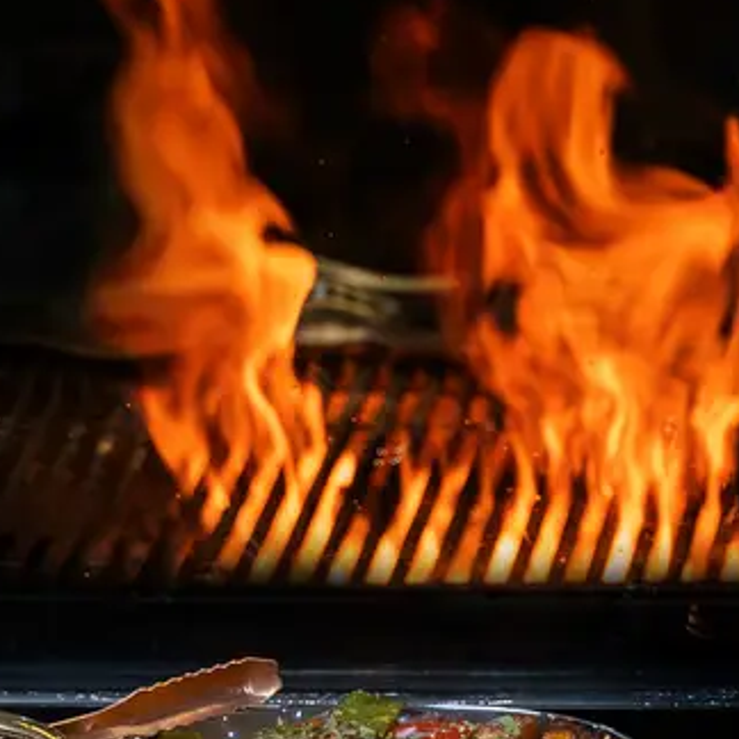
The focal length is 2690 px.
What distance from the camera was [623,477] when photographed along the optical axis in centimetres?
407

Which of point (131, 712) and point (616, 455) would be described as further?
point (616, 455)

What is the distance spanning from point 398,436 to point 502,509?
7.7 inches

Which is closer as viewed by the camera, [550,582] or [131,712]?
[131,712]

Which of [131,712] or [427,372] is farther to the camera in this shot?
[427,372]

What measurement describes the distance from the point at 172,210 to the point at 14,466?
457mm

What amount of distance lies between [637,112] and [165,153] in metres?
0.71

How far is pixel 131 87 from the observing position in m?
4.03

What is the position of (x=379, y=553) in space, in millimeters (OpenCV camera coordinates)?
(15, 274, 4012)

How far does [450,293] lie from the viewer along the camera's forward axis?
410cm

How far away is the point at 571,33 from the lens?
3962 mm

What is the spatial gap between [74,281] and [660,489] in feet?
3.08

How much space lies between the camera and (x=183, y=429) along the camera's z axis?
13.6 ft

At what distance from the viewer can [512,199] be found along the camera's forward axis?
4.05 m

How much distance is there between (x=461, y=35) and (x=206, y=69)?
39cm

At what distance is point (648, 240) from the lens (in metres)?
4.03

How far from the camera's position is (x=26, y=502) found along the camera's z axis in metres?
4.10

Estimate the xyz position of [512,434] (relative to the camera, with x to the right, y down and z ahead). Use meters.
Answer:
(0.22, 0.10, 4.11)

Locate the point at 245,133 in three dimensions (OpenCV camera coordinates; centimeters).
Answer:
(-19, -35, 406)

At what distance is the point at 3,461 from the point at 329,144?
0.69 metres

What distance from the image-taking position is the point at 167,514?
409 centimetres
